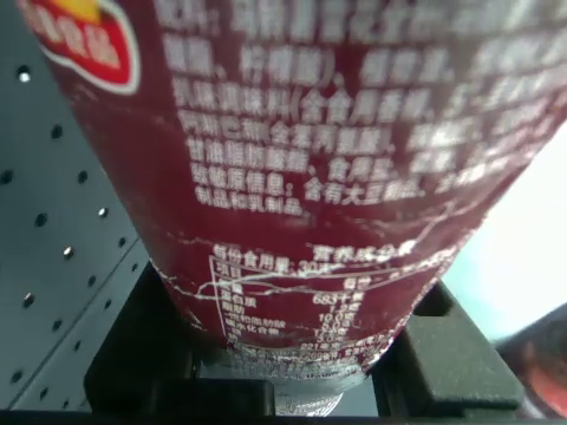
Which sits closer to the camera, the spot at pixel (82, 335) or the spot at pixel (53, 188), in this frame?
[A] the spot at pixel (53, 188)
[B] the spot at pixel (82, 335)
Answer: [A] the spot at pixel (53, 188)
the depth at the spot at pixel (17, 194)?
[A] 12.4 centimeters
[B] 38.1 centimeters
[C] 21.8 centimeters
[D] 66.6 centimeters
Answer: [A] 12.4 centimeters
Tell me how far into the scene the spot at pixel (86, 168) sits, measured from the camera.
[A] 8.5 centimeters
[B] 15.2 centimeters
[C] 4.7 centimeters
Answer: [B] 15.2 centimeters
